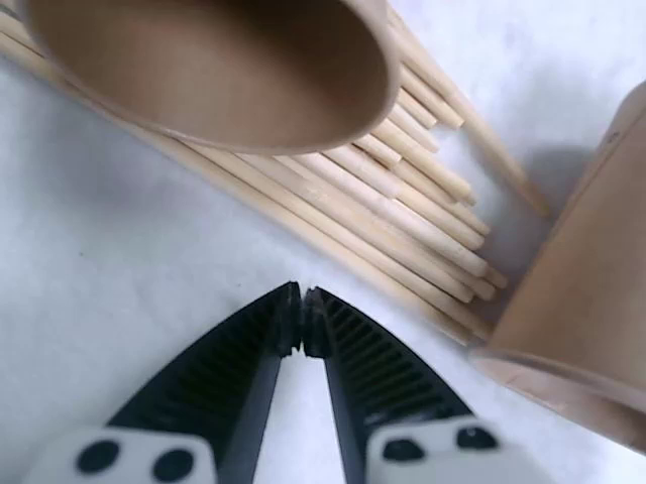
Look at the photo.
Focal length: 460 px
Input: How far back from the lens is the spot at (457, 266)? (Unit: inches)
Output: ~5.6 inches
Input: Give the depth of the chopsticks at (404, 212) relative to the camera. (Unit: inches)
Output: ~5.6 inches
Input: Is the spot at (41, 331) nearer than 3 inches to the camera or not? Reply YES or NO.
Output: NO
Input: what is distance of the spot at (314, 379) to the camera
(Unit: inches)
Output: ~5.5 inches
Input: quick q: the spot at (515, 226) under 10 inches from the cam? Reply YES or NO.
Output: YES
Input: depth from camera for the spot at (443, 183)
(Unit: inches)
Output: ~5.6 inches
